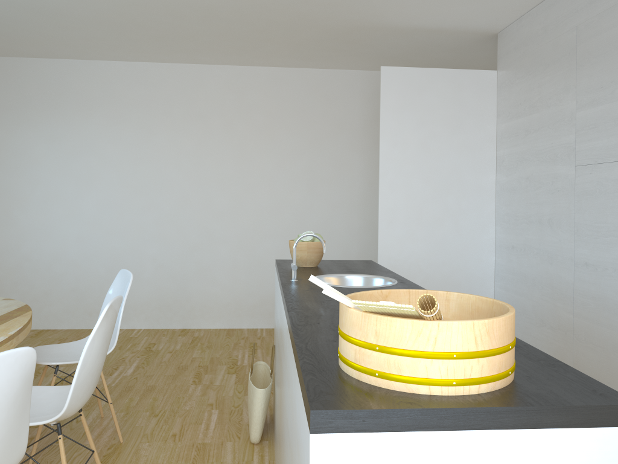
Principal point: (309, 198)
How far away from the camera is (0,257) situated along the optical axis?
529 cm

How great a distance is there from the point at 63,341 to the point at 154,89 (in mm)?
2567

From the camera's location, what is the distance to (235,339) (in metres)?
5.06

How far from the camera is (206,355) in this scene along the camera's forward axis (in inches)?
178

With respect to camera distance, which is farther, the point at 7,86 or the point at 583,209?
the point at 7,86

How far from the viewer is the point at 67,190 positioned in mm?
5348

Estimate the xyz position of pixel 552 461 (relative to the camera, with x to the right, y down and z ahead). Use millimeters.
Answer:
(432, 466, 948)

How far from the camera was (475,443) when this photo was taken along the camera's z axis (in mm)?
935

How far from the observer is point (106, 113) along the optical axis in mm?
5387

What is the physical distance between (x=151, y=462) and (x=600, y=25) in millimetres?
3355

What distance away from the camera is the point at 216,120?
548 cm

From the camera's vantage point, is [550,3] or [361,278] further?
[550,3]

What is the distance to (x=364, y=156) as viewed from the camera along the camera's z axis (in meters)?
5.62

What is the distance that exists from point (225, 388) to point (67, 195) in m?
2.80

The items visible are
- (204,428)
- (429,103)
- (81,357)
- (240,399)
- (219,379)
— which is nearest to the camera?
(81,357)

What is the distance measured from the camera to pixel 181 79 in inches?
215

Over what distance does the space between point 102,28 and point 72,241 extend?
2.18 meters

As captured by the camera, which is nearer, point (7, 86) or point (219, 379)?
point (219, 379)

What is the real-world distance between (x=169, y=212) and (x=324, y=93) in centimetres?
201

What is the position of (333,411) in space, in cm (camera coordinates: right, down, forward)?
(4, 36, 91)

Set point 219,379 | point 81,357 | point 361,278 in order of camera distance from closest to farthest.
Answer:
point 81,357
point 361,278
point 219,379

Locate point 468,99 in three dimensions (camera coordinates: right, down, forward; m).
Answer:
(1.29, -0.80, 4.32)

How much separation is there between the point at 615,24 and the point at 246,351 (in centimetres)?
362
